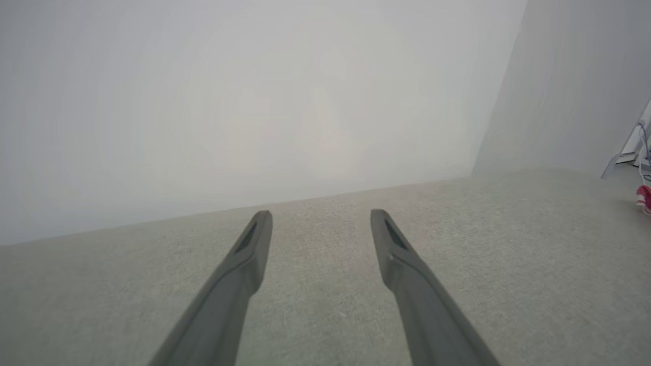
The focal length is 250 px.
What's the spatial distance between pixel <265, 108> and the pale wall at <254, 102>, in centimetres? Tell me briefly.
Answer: Approximately 2.1 cm.
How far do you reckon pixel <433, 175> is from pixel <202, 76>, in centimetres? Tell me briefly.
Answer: Straight line: 52.6 cm.
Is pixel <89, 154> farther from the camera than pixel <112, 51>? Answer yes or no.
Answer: Yes
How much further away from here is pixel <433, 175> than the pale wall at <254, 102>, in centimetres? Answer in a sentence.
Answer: My estimate is 19.5 cm.
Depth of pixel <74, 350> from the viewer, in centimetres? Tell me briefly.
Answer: Estimated at 15.2 cm.
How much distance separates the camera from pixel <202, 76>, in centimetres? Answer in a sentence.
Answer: The depth is 36.0 cm.
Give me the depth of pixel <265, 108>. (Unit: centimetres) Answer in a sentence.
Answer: Its depth is about 41.0 cm.
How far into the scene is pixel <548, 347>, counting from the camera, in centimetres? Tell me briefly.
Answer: 15.1 cm or so.
